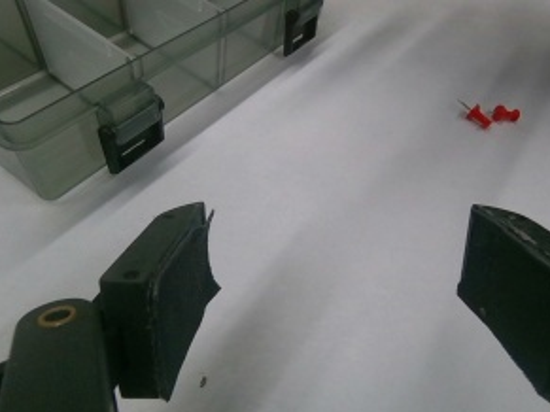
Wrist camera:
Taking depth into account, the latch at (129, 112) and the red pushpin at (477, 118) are 18.0 cm apart.
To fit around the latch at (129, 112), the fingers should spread 2.5 cm.
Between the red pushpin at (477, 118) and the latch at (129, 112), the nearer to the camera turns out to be the latch.
